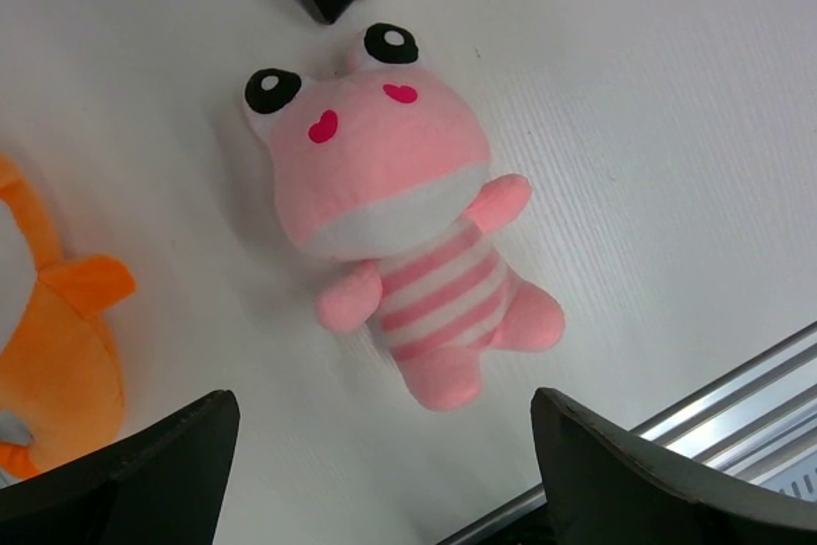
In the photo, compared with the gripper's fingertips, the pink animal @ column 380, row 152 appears higher.
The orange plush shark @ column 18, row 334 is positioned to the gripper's left.
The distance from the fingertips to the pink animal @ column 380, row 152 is 0.135 metres.
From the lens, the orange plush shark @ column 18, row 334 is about 0.245 metres away.
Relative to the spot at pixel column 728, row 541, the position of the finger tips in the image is higher.
